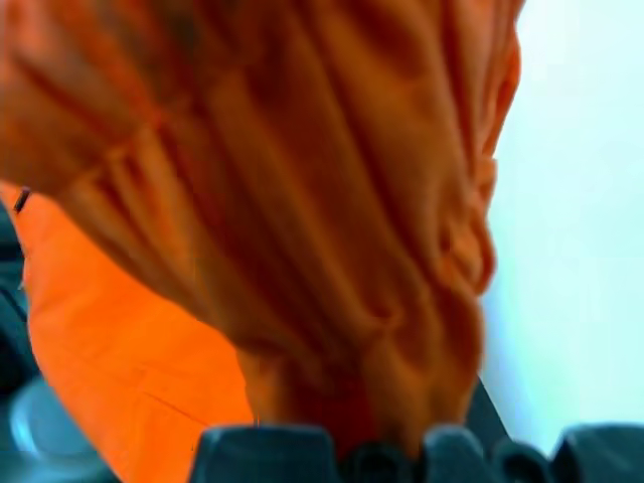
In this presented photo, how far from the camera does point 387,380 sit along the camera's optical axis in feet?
0.271

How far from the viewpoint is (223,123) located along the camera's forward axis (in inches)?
3.05

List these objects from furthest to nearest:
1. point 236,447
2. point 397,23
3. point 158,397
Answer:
point 158,397
point 397,23
point 236,447

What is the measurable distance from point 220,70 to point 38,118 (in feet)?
0.151

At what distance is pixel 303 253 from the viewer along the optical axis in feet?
0.264

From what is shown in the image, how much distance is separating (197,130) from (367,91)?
34 mm

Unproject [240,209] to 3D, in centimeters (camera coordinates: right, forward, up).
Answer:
(-1.5, 8.1, 0.6)

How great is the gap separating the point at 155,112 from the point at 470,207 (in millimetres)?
71

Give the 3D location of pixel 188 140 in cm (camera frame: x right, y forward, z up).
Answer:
(-2.6, 8.0, 2.0)

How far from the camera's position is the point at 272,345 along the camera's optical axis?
0.087 meters

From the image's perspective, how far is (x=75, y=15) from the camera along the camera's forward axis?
0.077 meters

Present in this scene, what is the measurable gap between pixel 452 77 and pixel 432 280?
42mm

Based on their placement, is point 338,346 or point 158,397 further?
point 158,397

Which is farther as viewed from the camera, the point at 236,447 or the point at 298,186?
the point at 298,186

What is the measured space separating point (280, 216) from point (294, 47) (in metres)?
0.032

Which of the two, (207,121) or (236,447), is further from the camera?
(207,121)

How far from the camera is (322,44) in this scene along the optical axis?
0.074 m

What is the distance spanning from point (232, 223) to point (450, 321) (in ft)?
0.169

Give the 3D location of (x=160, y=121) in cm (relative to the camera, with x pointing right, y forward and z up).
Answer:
(-3.2, 8.1, 2.4)

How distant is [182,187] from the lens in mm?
82

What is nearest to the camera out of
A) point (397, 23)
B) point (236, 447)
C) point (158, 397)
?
point (236, 447)

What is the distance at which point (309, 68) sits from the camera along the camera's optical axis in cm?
7.5

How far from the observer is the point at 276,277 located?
8.4 cm
